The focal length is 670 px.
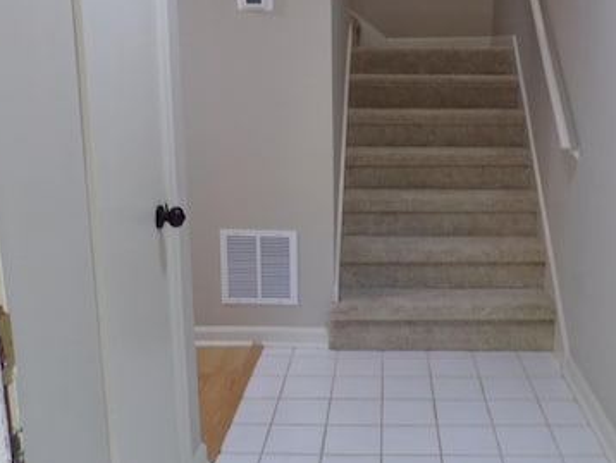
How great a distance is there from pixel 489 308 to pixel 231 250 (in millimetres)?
1249

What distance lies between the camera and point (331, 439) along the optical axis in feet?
8.18

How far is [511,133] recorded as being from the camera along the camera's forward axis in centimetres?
383

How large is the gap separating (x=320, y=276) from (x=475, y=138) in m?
1.36

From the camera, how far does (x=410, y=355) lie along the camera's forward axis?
124 inches

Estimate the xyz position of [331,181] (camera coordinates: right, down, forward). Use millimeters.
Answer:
(111, -232, 3091)

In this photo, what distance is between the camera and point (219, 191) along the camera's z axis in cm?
319

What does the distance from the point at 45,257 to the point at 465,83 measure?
3287mm

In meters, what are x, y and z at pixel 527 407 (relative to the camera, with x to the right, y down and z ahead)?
(0.87, 0.70, 2.64)

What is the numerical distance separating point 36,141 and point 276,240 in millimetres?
2006

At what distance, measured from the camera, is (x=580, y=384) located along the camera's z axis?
263cm

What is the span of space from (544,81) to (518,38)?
37.0 inches

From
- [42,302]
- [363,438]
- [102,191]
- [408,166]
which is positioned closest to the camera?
[42,302]

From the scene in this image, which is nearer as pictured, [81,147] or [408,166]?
[81,147]

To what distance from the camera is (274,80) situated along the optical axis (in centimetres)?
300

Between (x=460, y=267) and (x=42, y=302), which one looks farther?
(x=460, y=267)

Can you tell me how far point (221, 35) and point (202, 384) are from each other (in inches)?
59.8

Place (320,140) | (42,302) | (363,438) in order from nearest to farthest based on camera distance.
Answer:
1. (42,302)
2. (363,438)
3. (320,140)

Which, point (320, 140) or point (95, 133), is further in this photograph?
point (320, 140)

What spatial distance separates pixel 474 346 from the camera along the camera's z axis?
3158 mm

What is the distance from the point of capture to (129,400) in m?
1.68

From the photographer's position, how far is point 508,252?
3.32m

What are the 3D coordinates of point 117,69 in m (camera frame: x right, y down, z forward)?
(-0.43, -0.37, 1.58)
